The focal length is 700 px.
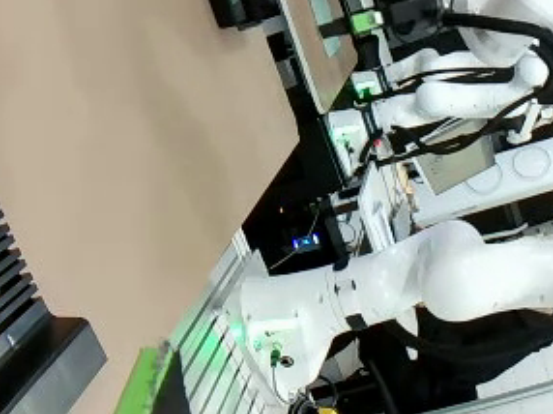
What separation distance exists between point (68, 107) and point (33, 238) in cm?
12.8

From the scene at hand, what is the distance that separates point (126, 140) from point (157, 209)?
0.069m

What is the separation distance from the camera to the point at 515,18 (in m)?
0.965

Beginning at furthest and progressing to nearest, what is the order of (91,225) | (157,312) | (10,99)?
(157,312), (91,225), (10,99)

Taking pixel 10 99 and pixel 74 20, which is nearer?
pixel 10 99

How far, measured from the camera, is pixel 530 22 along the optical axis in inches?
37.61

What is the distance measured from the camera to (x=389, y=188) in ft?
8.648

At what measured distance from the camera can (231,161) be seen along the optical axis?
83.8 cm

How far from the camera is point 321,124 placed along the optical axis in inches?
80.70

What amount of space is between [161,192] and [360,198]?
1.655 metres

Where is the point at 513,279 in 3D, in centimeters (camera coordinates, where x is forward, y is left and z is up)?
(99.9, -34.9, -11.1)

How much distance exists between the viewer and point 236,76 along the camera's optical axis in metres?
0.950

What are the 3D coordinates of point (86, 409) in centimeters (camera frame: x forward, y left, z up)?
(43.3, 12.6, -13.0)

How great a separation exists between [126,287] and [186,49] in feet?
1.175

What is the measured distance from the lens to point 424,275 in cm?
103.0

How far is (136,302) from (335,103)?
1995 millimetres

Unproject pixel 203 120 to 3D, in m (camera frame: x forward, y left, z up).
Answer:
(0.797, 0.084, 0.097)

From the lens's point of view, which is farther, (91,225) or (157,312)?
(157,312)

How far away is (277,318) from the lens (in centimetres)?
105.8

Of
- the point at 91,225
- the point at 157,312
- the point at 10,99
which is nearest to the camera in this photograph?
the point at 10,99

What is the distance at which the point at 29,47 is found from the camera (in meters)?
0.491
